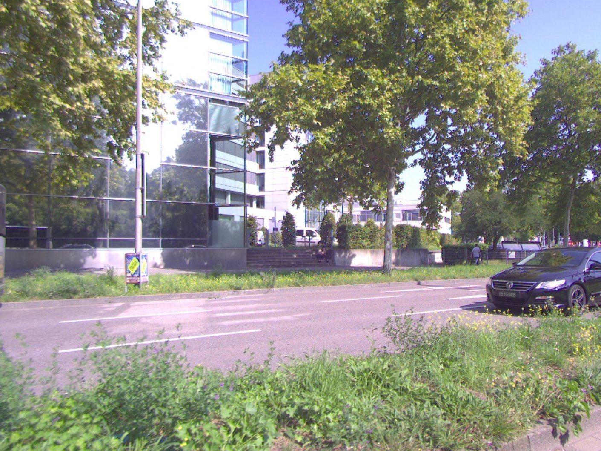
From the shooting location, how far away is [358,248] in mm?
29120

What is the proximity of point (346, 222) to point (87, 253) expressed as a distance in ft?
52.0

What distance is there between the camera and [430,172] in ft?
73.8

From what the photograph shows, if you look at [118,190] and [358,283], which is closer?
[358,283]

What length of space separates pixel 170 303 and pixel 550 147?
2753 cm

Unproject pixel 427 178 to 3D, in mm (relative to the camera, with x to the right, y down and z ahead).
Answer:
(6519, -2282, 21185)

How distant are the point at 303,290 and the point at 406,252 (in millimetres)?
19224

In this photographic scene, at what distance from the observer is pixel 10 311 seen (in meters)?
9.24

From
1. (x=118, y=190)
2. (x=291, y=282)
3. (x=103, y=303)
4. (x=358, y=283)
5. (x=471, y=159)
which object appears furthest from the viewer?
(x=118, y=190)

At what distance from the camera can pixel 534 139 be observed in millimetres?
24833

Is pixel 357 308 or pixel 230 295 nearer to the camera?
pixel 357 308

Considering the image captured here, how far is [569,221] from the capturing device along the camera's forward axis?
30016 mm

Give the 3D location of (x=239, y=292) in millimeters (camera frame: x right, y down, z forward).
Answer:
(-1879, 1998, 13062)

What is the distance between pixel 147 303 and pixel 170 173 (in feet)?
75.4

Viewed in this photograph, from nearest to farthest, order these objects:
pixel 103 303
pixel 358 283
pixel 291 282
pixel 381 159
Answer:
pixel 103 303 < pixel 291 282 < pixel 358 283 < pixel 381 159

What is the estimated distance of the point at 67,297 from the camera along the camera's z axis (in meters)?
11.2

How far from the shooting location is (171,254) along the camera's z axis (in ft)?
75.9

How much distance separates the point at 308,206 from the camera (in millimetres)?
43365

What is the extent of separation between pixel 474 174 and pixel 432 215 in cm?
304

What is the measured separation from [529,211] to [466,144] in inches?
1197

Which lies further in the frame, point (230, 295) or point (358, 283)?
point (358, 283)

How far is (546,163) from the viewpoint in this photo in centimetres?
2479

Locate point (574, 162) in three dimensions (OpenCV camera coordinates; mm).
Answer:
(15787, -3489, 23553)
